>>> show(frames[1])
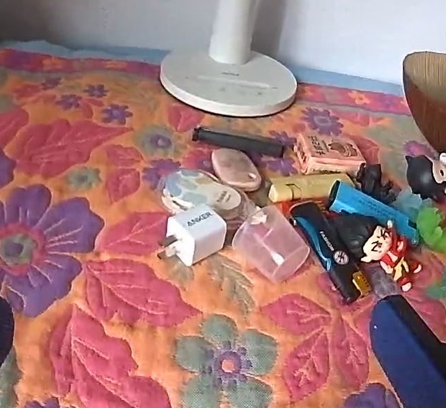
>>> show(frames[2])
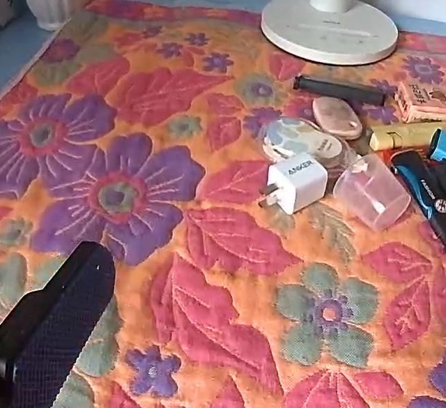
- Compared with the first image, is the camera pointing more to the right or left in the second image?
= left
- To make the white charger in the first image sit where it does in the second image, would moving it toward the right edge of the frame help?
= yes
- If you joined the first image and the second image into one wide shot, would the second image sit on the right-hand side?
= no
